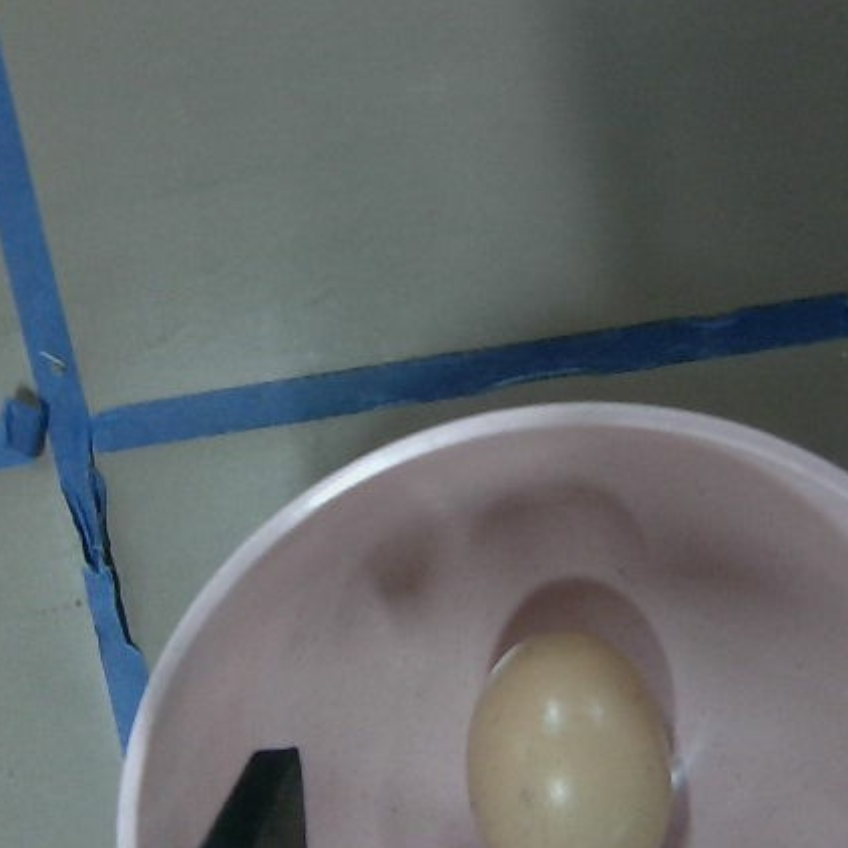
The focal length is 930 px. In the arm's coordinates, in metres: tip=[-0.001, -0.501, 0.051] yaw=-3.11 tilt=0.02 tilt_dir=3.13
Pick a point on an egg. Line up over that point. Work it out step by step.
Egg: at (567, 762)
Where the gripper would land: (570, 716)
Gap right in the image ≈ -0.001 m
Gap up in the image ≈ -0.009 m
Image right, in the arm's axes = (cos(yaw), sin(yaw)) = (cos(-3.11), sin(-3.11)) = (-1.000, -0.032)
Image up, in the arm's axes = (-sin(yaw), cos(yaw)) = (0.032, -1.000)
Move = gap right × image right + gap up × image up = -0.001 × (-1.000, -0.032) + (-0.009) × (0.032, -1.000) = (0.001, 0.009) m
Goal = tip + move = (-0.001, -0.501) + (0.001, 0.009) = (0.000, -0.492) m
Distance to move = √(0.001² + 0.009²) = 0.009 m
Already lined up (within 0.02 m)? 0.009 < 0.02, so yes
